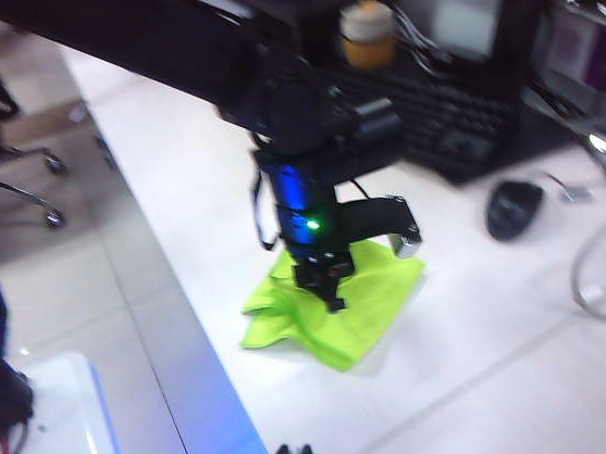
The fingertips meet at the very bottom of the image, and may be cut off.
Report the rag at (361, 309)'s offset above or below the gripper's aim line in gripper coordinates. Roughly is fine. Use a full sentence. The up/down offset of the rag at (361, 309) from the tool axis, in the gripper frame, is 240 millimetres down.
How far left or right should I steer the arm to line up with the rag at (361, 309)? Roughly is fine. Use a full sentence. Measured sideways from the fingers, the position of the rag at (361, 309) is 24 millimetres to the right.
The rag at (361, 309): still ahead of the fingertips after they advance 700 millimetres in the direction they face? No.
